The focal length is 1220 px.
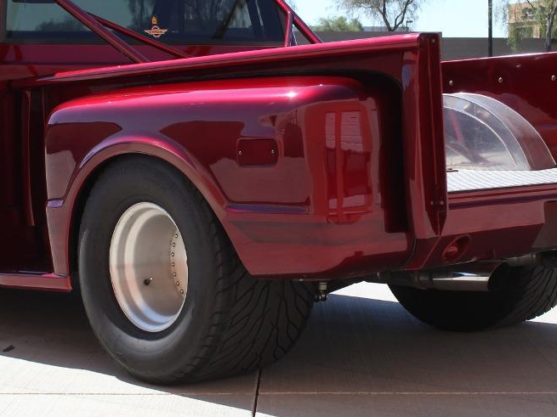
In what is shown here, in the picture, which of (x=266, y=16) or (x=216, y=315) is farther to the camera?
(x=266, y=16)

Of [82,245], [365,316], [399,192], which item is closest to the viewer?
[399,192]

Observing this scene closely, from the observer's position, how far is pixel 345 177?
160 inches

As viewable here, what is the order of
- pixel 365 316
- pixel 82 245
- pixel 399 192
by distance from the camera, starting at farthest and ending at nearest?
pixel 365 316
pixel 82 245
pixel 399 192

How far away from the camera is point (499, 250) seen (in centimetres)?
452

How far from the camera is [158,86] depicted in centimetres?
470

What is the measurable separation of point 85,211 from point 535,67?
2.12m

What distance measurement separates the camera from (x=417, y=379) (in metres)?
5.01

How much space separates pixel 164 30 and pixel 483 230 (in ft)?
7.84

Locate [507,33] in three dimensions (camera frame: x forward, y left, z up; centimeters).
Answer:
(5245, -976, 749)

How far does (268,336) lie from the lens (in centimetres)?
464

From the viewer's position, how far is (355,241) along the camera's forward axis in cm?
409

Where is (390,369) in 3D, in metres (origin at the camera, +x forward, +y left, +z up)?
(5.20, -0.47, -0.68)

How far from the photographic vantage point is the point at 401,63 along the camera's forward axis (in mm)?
3989

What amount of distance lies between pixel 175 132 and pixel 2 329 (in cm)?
215

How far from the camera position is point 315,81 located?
414 centimetres

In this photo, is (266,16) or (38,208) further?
(266,16)

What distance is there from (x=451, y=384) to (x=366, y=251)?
40.8 inches

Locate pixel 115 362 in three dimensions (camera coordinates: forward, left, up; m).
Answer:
(4.99, 0.67, -0.63)

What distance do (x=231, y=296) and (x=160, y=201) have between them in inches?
18.2

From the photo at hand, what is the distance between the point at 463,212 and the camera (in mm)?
4236

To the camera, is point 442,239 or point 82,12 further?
point 82,12

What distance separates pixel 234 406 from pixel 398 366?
0.96 meters
